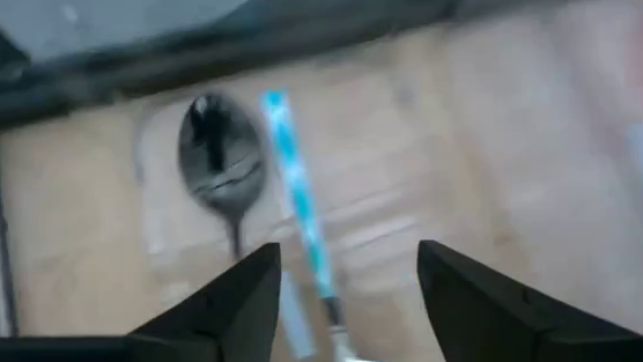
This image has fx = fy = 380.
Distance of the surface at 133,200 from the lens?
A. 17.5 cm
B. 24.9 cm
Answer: A
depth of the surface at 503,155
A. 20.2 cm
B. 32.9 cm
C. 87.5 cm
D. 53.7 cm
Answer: A
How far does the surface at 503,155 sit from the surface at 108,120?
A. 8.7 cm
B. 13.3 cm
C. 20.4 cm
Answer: C
